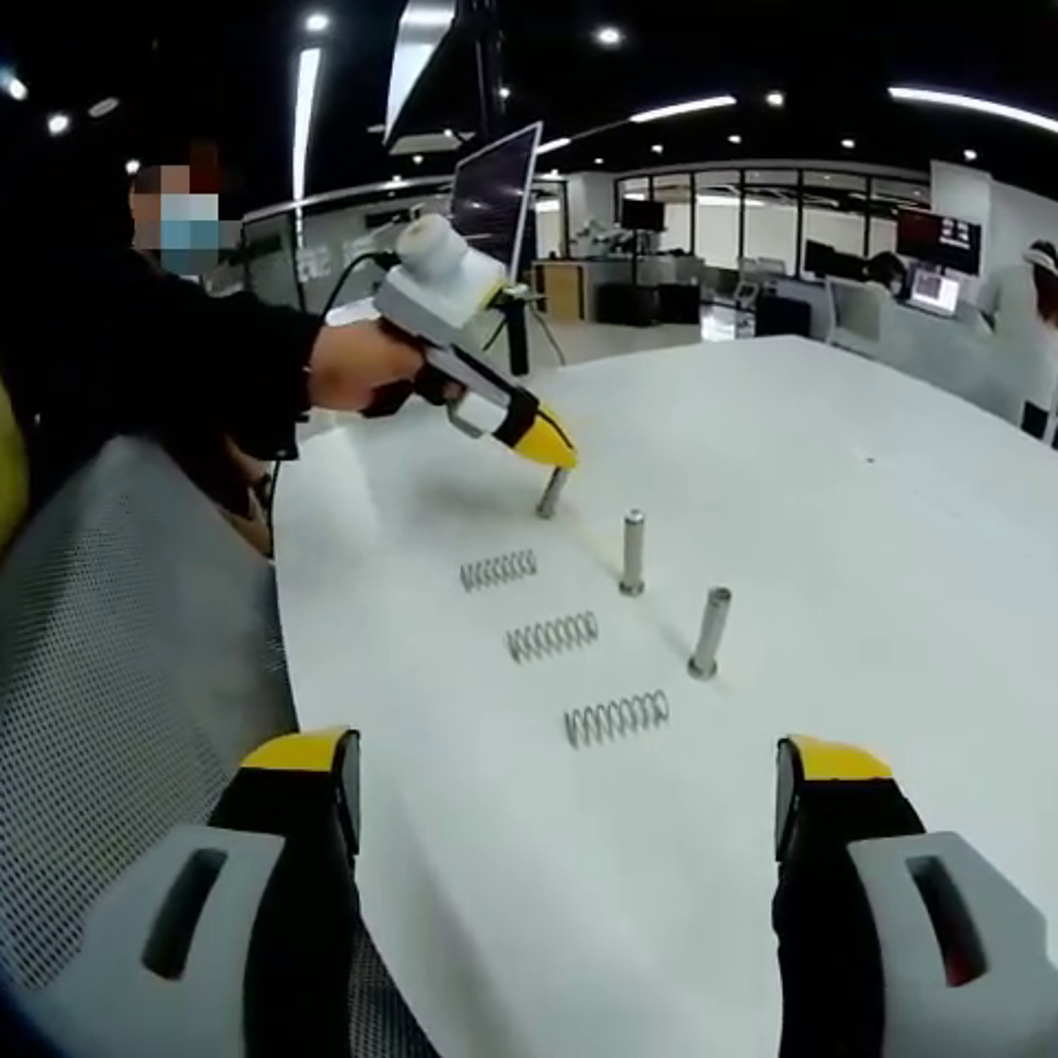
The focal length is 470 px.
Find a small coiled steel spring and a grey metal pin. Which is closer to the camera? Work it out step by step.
Small coiled steel spring: pixel (499, 571), depth ≈ 32.6 cm
Grey metal pin: pixel (719, 600), depth ≈ 21.3 cm
Comparison: 21.3 < 32.6
Answer: grey metal pin
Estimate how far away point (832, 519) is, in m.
0.36
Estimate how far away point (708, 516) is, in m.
0.37
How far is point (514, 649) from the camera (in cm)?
26.8
